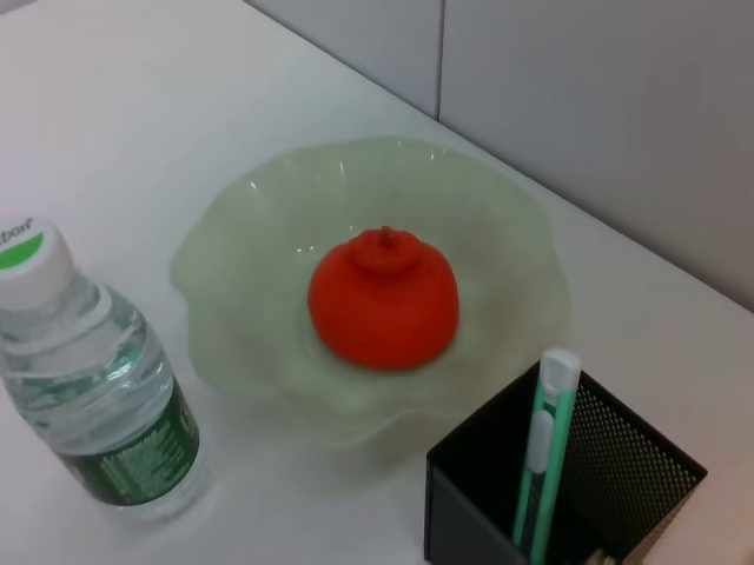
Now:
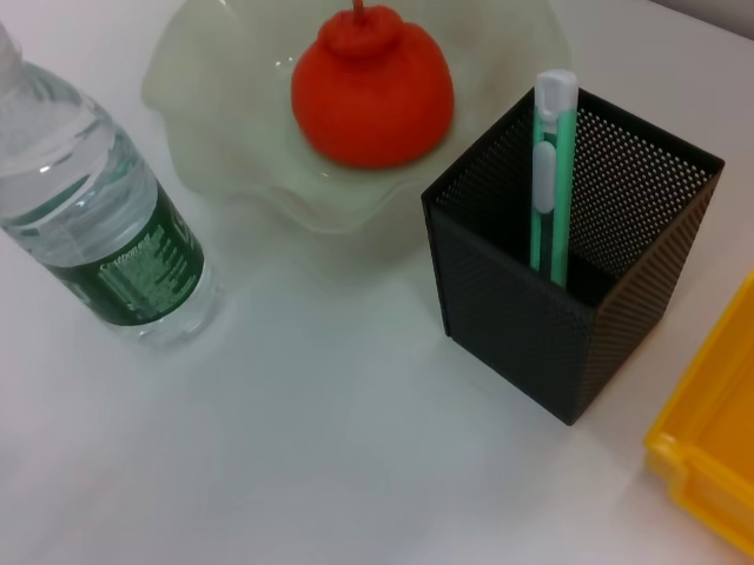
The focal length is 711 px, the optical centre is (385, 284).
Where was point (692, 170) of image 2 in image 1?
[676, 467]
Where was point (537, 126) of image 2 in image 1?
[539, 395]
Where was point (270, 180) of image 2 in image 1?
[275, 365]
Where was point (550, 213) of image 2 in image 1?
[542, 474]
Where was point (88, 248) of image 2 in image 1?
[97, 441]
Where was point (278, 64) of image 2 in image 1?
[299, 251]
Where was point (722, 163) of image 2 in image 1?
[706, 472]
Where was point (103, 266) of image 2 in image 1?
[106, 457]
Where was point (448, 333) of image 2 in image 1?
[427, 558]
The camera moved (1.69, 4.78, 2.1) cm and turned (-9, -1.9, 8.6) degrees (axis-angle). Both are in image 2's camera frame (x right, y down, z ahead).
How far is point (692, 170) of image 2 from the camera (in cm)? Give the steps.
Same point in image 1: (676, 467)
Lens distortion: small
With the camera's turn undone = (676, 467) rotated by (9, 1.9, -8.6) degrees = (713, 307)
Parallax in y = 307 - 170 = 137 px
Pixels from centre = 307 - 284 = 23 px
Depth = (focal length * move down - pixels from centre * move ahead) / parallax = (711 * 4.78 - 23 * 2.1) / 137 = (3398.58 - 48.3) / 137 = 3350.28 / 137 = 24.5 cm
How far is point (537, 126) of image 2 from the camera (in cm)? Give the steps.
Same point in image 1: (539, 395)
Lens distortion: small
With the camera's turn undone = (539, 395) rotated by (9, 1.9, -8.6) degrees = (569, 257)
Parallax in y = 257 - 126 = 131 px
Pixels from centre = 257 - 284 = -27 px
Depth = (focal length * move down - pixels from centre * move ahead) / parallax = (711 * 4.78 - (-27) * 2.1) / 131 = (3398.58 - (-56.7)) / 131 = 3455.28 / 131 = 26.4 cm
